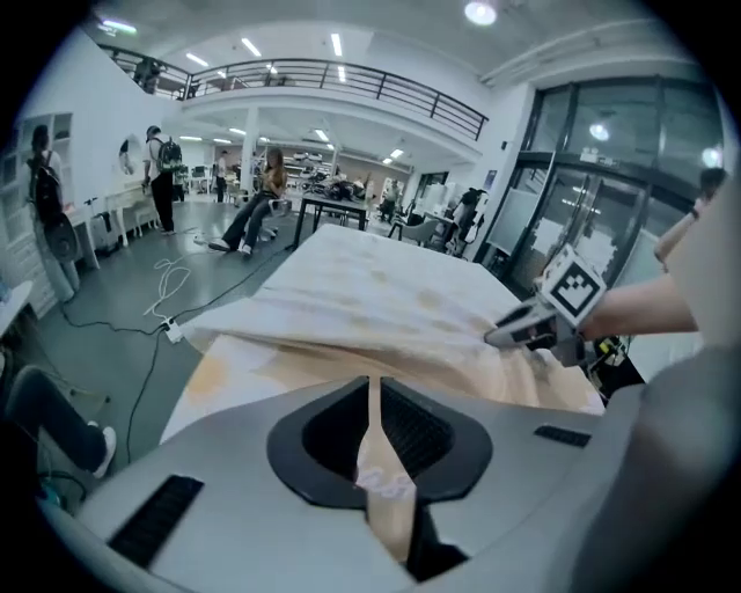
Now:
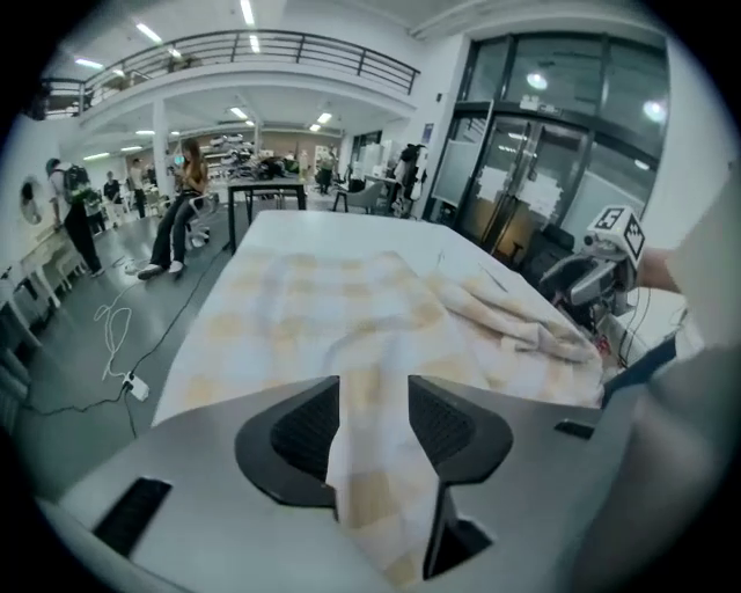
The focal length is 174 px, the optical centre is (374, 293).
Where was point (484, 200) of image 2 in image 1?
[537, 253]
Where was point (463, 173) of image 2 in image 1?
[520, 222]
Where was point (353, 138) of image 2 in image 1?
[421, 176]
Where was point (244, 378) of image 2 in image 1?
[285, 309]
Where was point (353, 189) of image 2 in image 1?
[411, 222]
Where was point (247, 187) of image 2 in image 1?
[318, 202]
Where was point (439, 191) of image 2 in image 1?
[494, 238]
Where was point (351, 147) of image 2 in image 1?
[417, 184]
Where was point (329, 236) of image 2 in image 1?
[371, 252]
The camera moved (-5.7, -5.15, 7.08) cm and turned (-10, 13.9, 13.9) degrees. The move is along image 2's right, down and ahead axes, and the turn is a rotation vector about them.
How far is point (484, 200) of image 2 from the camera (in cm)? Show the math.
Match in image 1: (537, 253)
Lens distortion: too large to triangulate
Depth ≈ 242.5 cm
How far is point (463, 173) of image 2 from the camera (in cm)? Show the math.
Match in image 1: (520, 222)
Lens distortion: too large to triangulate
Depth ≈ 264.1 cm
